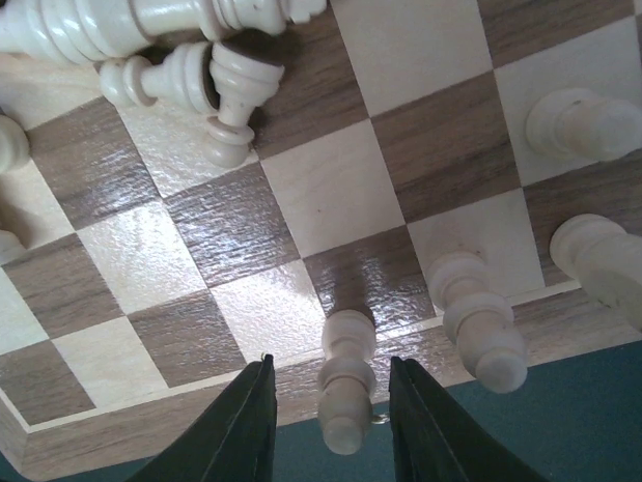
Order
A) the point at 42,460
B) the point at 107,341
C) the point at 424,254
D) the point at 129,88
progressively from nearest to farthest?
the point at 129,88
the point at 424,254
the point at 107,341
the point at 42,460

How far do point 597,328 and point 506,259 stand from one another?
0.114ft

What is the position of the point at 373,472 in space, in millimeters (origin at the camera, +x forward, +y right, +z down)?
(172, 23, 99)

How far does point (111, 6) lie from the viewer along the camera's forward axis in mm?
82

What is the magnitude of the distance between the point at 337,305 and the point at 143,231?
2.39 inches

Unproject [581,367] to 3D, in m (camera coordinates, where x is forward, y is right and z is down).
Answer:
(0.146, 0.094, 0.046)

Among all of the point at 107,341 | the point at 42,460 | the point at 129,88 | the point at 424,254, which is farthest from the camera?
the point at 42,460

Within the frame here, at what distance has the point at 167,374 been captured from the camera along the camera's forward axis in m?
0.136

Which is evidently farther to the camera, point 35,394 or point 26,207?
point 35,394

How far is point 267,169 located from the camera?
108 millimetres

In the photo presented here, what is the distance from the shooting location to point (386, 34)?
0.094 meters

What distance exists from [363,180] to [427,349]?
55 mm

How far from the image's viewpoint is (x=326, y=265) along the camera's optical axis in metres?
0.116

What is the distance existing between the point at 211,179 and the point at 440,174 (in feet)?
0.200

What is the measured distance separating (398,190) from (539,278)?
46 mm

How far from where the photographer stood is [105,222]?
118 mm

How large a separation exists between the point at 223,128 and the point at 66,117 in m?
0.048

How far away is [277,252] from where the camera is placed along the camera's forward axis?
11.6cm

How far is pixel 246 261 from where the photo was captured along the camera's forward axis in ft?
0.387

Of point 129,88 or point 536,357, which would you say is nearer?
point 129,88

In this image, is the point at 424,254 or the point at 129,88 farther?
the point at 424,254

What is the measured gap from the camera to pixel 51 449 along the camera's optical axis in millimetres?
154

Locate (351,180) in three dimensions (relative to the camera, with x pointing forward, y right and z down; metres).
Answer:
(0.107, 0.008, -0.016)
